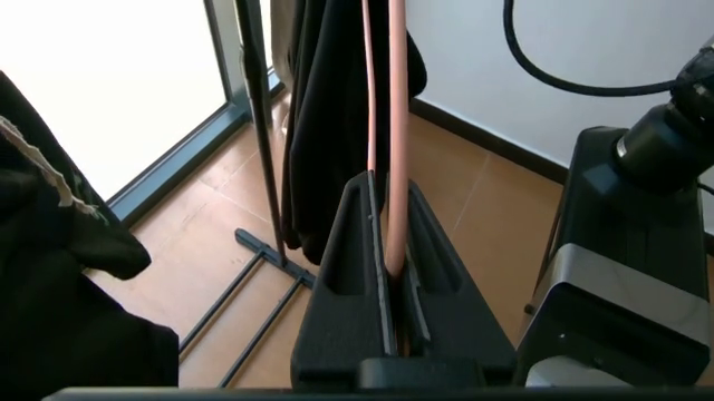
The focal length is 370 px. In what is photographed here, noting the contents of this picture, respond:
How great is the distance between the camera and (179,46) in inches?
47.88

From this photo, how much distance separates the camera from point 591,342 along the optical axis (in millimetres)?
355

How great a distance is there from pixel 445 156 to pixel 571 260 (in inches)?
46.90

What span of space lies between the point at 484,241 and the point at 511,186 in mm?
300

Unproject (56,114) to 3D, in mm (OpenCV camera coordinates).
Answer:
(-869, -253, 1048)

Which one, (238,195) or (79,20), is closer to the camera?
(79,20)

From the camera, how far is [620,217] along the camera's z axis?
1.328 ft

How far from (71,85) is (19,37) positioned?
0.166 metres

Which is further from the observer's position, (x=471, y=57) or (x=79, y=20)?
(x=471, y=57)

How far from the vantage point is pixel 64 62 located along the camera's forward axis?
0.987 m

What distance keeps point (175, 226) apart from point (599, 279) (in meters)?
1.265

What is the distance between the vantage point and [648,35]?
1.023 m

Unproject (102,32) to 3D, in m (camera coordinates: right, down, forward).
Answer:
(-0.709, -0.473, 1.010)

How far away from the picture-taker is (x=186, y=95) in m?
1.348

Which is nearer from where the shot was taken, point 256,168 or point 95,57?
point 95,57

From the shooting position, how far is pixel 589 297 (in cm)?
35.8

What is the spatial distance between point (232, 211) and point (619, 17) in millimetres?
1364

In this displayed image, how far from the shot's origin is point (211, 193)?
1359 millimetres

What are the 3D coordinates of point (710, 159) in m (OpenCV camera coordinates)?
(0.375, -0.043, 0.377)

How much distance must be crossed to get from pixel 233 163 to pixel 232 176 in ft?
0.217

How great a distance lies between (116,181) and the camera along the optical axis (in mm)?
1289
